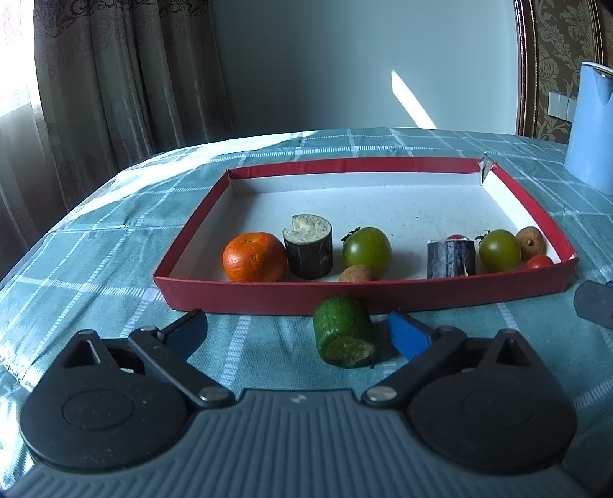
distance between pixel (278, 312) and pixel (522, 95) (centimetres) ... 104.1
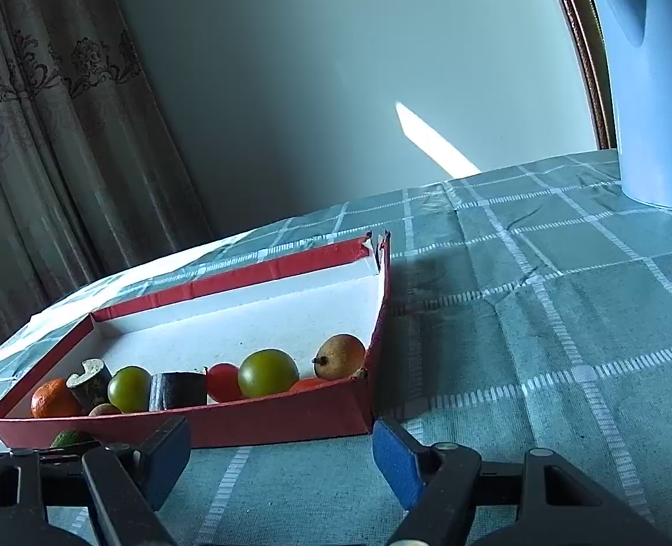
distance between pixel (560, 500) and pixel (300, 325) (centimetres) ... 26.3
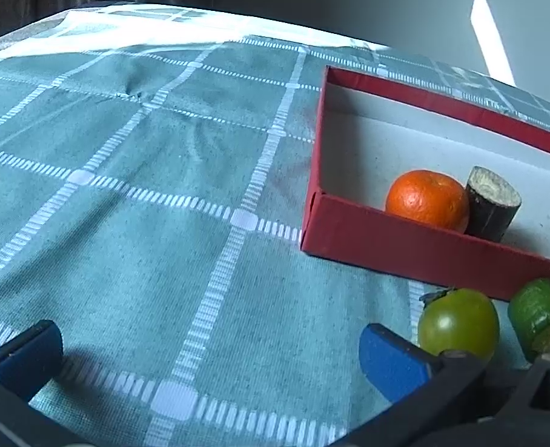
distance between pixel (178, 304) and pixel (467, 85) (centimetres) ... 51.0
